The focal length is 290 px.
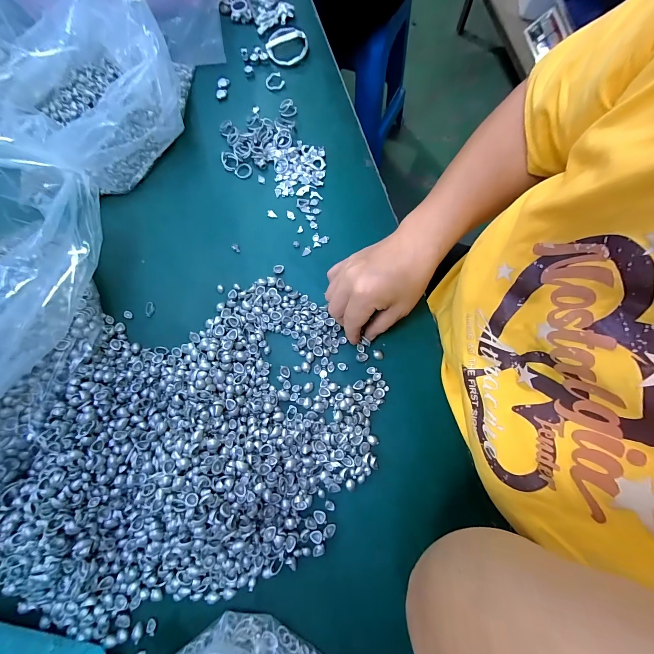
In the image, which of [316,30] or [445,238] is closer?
[445,238]

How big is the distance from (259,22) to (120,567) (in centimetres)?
69.9

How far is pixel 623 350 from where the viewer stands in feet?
0.460

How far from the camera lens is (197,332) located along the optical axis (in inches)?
13.00

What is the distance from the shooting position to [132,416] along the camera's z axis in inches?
11.36

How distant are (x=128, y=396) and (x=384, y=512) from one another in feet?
0.914

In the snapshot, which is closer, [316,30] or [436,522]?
[436,522]

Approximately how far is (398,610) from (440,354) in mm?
237

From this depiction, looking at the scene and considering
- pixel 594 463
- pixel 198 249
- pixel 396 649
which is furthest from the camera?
pixel 198 249

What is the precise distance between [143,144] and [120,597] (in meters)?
0.489

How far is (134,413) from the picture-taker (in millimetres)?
291

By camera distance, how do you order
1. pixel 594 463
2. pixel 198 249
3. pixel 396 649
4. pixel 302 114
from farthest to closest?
pixel 302 114 → pixel 198 249 → pixel 396 649 → pixel 594 463

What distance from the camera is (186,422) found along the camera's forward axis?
0.938 feet

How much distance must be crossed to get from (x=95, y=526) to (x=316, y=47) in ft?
2.074

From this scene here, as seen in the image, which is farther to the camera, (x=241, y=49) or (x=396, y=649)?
(x=241, y=49)

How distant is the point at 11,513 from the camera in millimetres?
263

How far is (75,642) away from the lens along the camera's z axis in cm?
25.3

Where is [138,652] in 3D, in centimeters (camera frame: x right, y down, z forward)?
(-16.7, 29.0, 25.9)

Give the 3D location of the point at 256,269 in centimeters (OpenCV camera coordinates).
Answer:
(-8.3, -6.8, 34.5)

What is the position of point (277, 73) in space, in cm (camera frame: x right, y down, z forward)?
(-7.0, -35.7, 40.9)

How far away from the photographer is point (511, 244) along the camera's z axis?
19.1cm

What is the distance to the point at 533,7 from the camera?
0.958m

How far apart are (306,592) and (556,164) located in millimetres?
429
